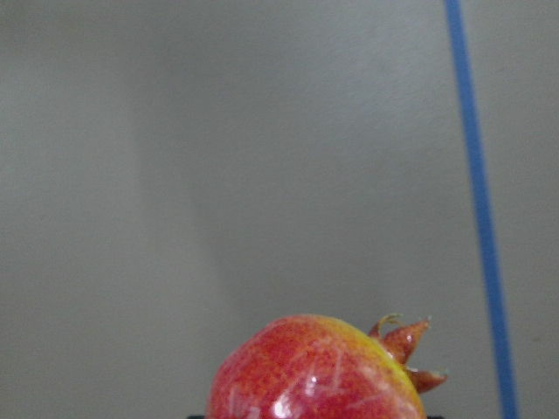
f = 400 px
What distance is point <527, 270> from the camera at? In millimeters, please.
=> 256 millimeters.
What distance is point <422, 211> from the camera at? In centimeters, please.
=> 27.3 centimeters.
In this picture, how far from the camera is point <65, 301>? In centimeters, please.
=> 31.5 centimeters.
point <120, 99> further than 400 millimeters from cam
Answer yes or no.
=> No.
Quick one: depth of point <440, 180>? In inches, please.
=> 10.7 inches.
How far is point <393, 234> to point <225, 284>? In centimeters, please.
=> 12.4 centimeters.
